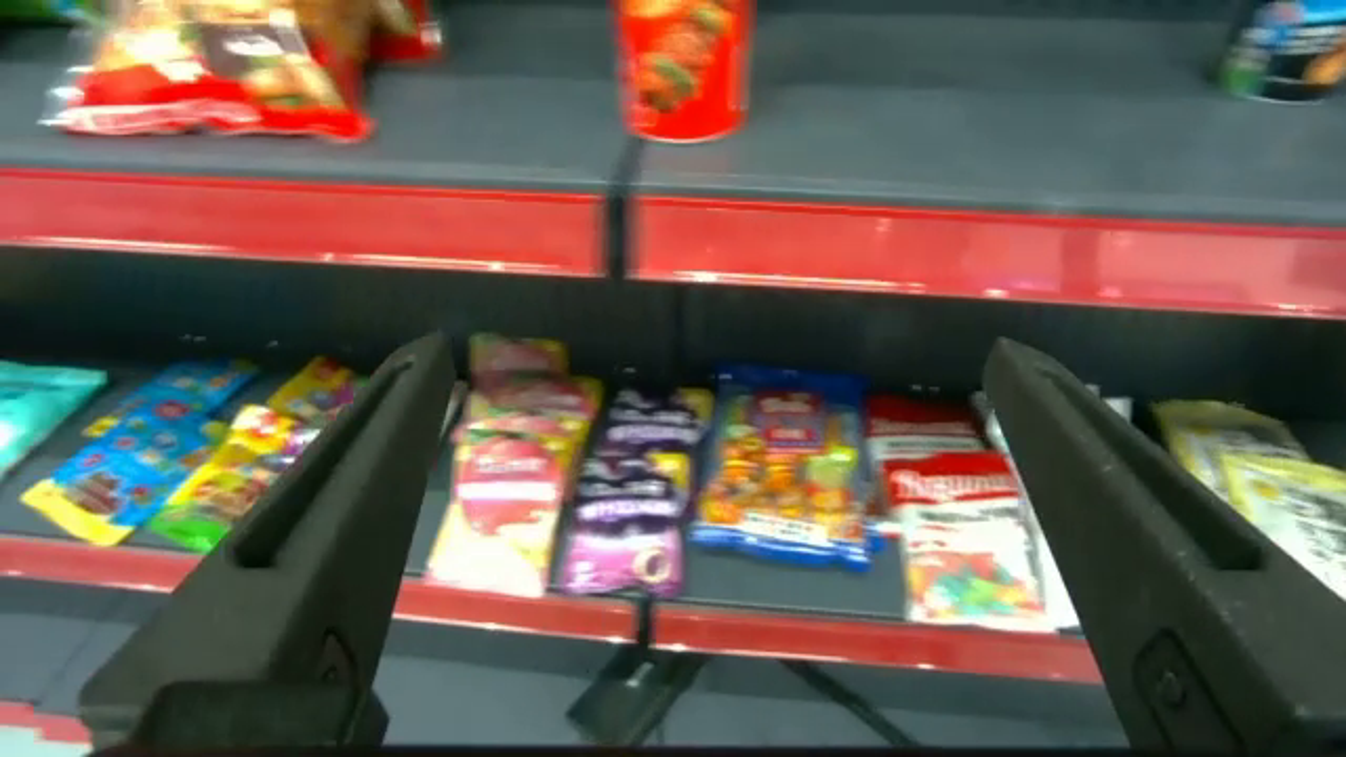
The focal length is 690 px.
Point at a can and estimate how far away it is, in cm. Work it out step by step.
Pixel: (680, 34)
Opposite edges: (621, 71), (745, 71)
Span in pixels = 745 - 621 = 124 px
Real span ≈ 6.6 cm
Depth = focal length × real span / span in pixels = 690 × 6.6 / 124 = 36.7 cm
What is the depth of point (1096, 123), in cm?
39.1
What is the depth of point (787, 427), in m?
0.722
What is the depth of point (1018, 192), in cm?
32.9
